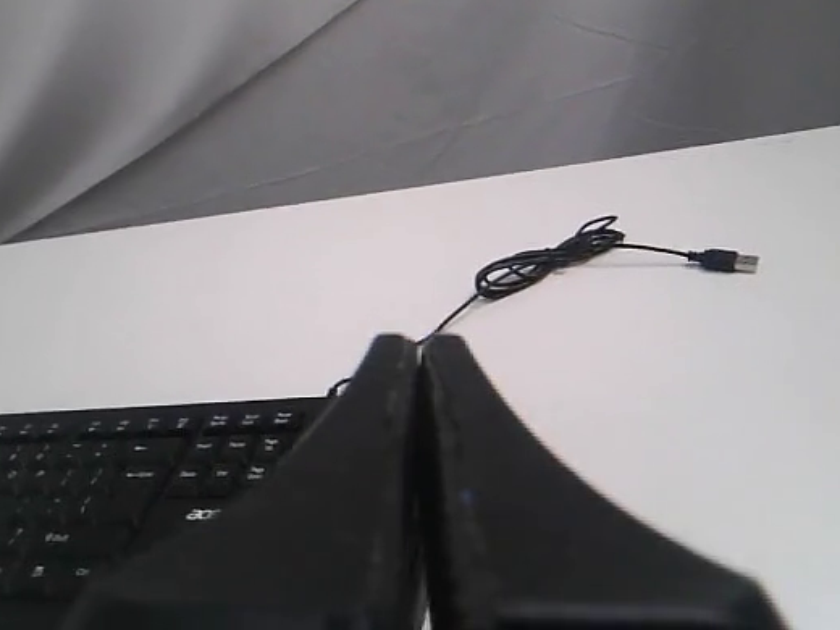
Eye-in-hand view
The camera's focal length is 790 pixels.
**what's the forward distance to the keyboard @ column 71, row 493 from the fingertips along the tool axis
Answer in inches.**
9.4 inches.

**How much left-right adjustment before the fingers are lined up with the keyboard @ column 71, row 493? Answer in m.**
0.172 metres to the left.

